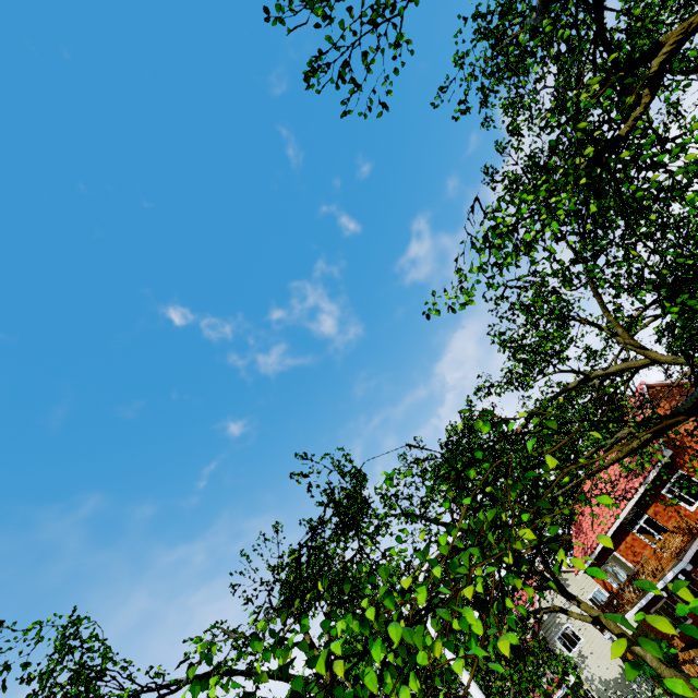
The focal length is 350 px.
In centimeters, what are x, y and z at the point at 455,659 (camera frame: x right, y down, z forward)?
(63, 185, 208)

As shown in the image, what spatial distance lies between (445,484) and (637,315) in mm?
13584

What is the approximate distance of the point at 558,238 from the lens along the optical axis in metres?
5.58

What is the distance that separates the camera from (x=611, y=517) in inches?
873

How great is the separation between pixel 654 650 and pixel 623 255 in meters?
6.16

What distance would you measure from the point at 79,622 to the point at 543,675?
1436cm

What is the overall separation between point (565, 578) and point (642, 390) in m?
21.5

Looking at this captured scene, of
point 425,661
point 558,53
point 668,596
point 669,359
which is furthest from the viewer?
point 668,596

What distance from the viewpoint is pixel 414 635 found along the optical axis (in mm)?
2043

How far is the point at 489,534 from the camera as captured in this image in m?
2.79

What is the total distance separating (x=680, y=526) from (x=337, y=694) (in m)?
24.9

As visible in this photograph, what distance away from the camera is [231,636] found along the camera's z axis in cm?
304

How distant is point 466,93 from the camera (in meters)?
10.1

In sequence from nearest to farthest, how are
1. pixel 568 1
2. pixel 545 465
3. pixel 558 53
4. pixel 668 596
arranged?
pixel 545 465 → pixel 568 1 → pixel 558 53 → pixel 668 596

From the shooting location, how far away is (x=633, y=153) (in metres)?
5.29

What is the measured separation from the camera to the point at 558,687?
1066 inches

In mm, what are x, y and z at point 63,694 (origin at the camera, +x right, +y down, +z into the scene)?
(-7080, 8569, 8664)

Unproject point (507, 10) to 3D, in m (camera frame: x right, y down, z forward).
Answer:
(3.99, -8.52, 8.78)

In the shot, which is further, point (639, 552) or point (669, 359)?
point (639, 552)

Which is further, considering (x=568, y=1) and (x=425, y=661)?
(x=568, y=1)

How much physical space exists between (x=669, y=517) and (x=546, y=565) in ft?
32.9

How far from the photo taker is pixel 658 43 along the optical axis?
4.73 m
